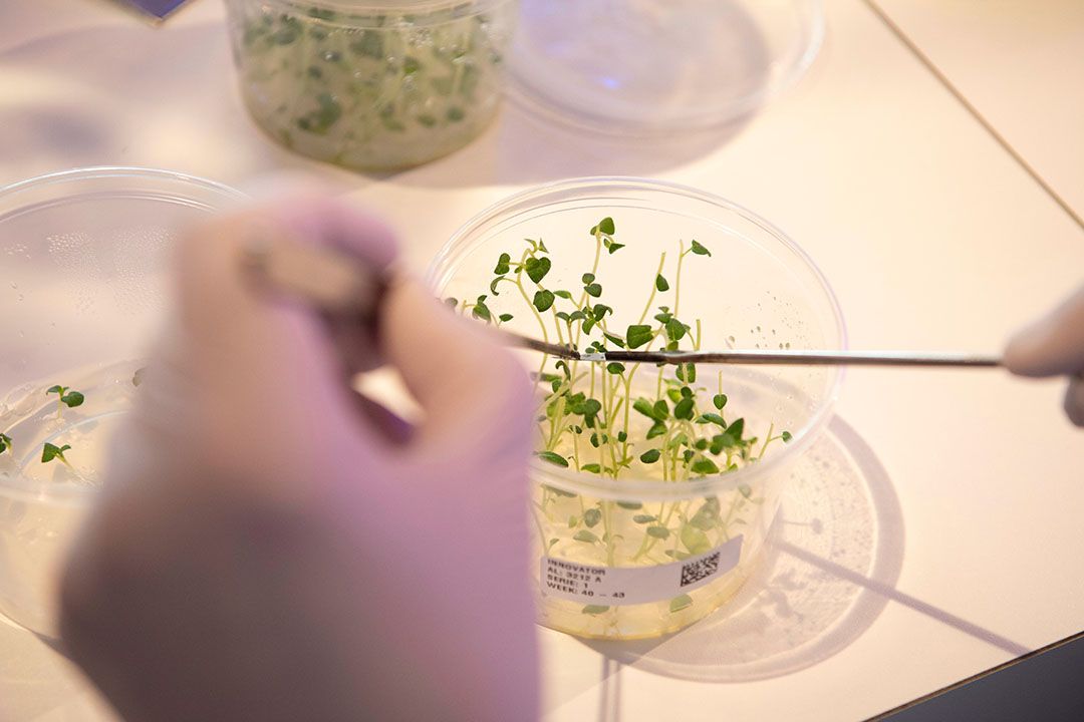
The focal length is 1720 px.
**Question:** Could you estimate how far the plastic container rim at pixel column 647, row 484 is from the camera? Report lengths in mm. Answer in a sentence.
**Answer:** The distance between the camera and the plastic container rim at pixel column 647, row 484 comes out to 440 millimeters.

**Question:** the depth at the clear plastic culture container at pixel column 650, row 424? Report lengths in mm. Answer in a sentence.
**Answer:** The distance from the camera to the clear plastic culture container at pixel column 650, row 424 is 528 millimeters.

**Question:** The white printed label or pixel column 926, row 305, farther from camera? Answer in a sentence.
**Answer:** As for the white printed label and pixel column 926, row 305, the farther away is pixel column 926, row 305.

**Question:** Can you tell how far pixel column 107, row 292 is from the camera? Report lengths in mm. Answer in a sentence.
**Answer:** Relative to the camera, pixel column 107, row 292 sits at a depth of 535 millimeters.

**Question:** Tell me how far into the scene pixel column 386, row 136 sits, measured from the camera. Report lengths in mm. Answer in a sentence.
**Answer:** Pixel column 386, row 136 appears at a camera distance of 573 millimeters.

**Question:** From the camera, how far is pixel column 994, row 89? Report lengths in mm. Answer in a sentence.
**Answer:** Seen from the camera, pixel column 994, row 89 lies at a depth of 640 millimeters.

